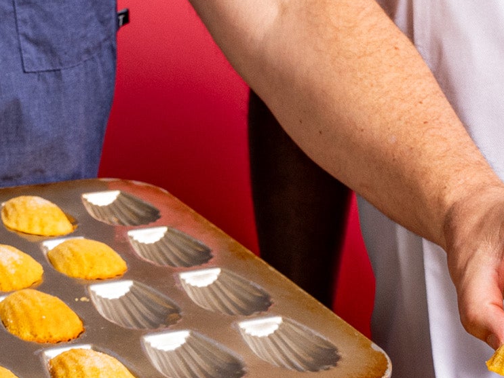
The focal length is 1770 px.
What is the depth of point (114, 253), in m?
1.270
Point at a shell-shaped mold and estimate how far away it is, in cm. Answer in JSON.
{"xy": [288, 344], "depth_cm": 116.2}
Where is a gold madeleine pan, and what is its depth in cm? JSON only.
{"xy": [136, 317], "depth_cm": 121.0}
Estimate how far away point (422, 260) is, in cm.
144.3
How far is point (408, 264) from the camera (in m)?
1.464
